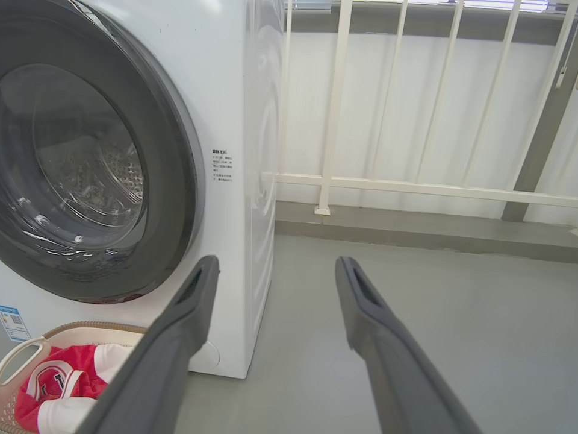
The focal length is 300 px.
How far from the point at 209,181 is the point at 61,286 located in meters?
0.359

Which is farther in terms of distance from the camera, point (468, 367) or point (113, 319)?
point (468, 367)

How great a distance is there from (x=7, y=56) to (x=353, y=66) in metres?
1.260

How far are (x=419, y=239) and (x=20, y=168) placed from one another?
1.350 m

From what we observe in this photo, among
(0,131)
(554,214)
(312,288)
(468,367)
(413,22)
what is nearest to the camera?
(0,131)

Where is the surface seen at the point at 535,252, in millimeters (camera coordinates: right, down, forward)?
(1039, 153, 1293)

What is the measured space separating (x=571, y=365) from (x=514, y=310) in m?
0.219

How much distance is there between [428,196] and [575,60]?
74.6 cm

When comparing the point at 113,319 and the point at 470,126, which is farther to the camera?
the point at 470,126

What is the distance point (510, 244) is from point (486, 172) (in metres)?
0.354

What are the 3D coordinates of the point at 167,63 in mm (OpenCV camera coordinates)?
(-166, -207, 402)

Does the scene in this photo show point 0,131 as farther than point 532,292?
No

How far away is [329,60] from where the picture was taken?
135.1 centimetres

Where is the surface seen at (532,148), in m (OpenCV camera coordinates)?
(1.072, -0.300, 1.383)

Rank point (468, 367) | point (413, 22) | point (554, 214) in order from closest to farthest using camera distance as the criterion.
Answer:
point (468, 367)
point (413, 22)
point (554, 214)

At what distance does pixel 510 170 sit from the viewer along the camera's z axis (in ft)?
4.742

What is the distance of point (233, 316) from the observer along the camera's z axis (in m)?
0.549

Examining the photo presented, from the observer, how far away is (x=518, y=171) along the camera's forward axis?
1388 millimetres

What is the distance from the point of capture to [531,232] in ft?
4.569

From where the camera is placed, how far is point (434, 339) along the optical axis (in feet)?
2.688

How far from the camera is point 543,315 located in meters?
0.944

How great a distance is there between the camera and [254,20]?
42.6 centimetres

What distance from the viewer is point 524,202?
4.928ft
